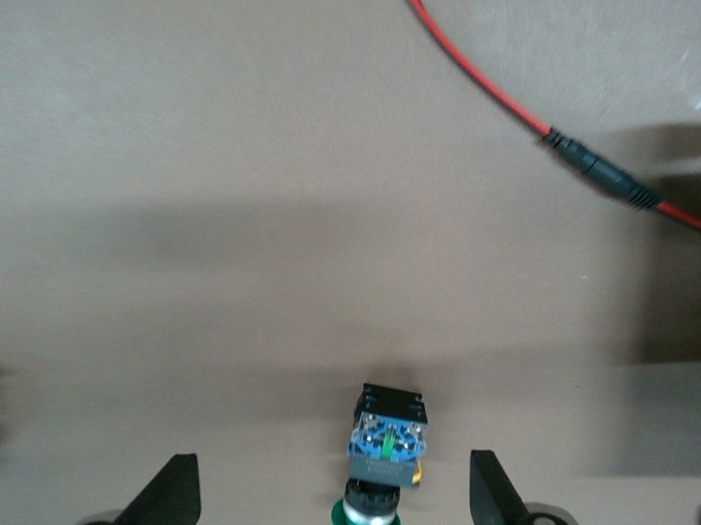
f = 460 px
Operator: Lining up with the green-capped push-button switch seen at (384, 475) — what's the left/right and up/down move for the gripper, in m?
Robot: right: 0.019 m, down: 0.035 m
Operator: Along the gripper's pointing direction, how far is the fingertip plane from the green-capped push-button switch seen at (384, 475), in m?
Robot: 0.058 m
